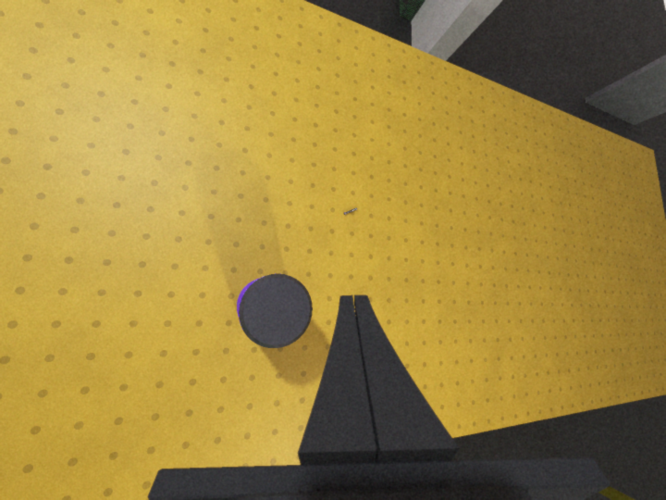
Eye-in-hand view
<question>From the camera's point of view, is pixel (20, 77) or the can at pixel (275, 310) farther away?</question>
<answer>pixel (20, 77)</answer>
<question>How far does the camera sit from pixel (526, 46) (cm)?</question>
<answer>around 198.3 cm</answer>
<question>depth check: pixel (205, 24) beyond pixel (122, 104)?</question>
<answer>yep</answer>
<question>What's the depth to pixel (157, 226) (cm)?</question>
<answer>around 33.3 cm</answer>
